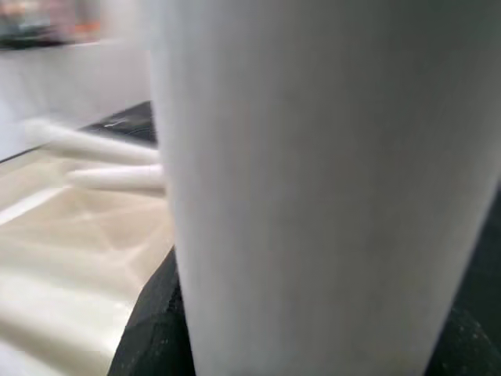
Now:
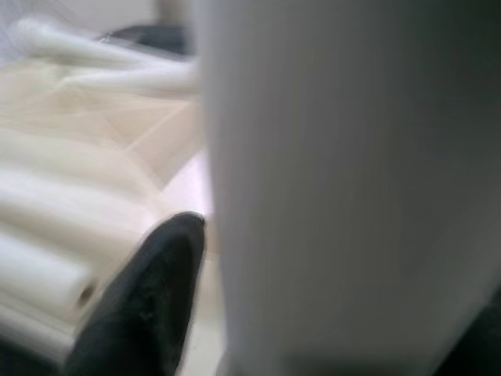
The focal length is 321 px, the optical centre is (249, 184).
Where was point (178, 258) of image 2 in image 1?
on the gripper
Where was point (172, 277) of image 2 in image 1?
on the gripper
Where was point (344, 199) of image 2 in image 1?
out of view
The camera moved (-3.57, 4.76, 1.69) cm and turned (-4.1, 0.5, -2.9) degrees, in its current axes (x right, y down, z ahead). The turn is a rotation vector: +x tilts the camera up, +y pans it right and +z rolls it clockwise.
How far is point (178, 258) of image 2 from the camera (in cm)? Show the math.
Match in image 1: it moves with the camera, so can't triangulate
Depth ≈ 7.5 cm
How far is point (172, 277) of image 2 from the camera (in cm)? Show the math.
Match in image 1: it moves with the camera, so can't triangulate
Depth ≈ 7.0 cm
